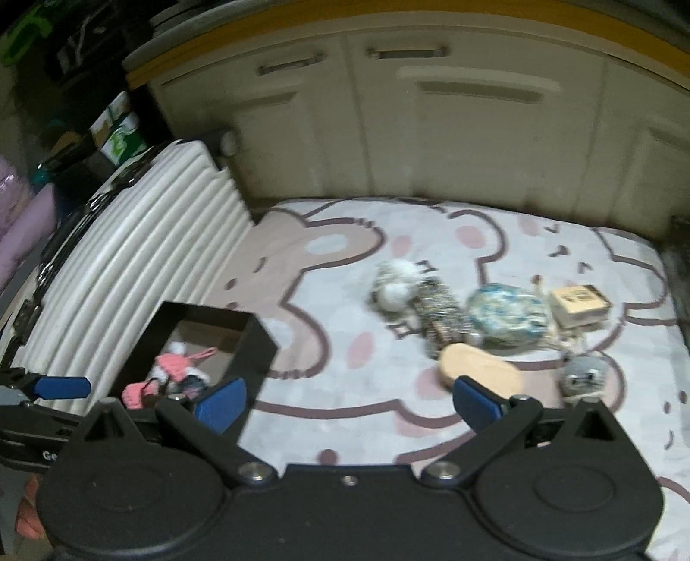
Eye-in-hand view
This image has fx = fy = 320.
What is the range offset of the surface at <117, 321> behind the surface at <480, 507>? Roughly is fine. Write numbers in words. two hundred eighty-three millimetres
How far away from the viewer does the surface at <365, 280> sit? Roughly is fine. Write numbers in words. four hundred twenty-nine millimetres
What depth does the camera see the surface at <398, 238> at? Roughly is fine. Write numbers in words. four hundred sixty-six millimetres
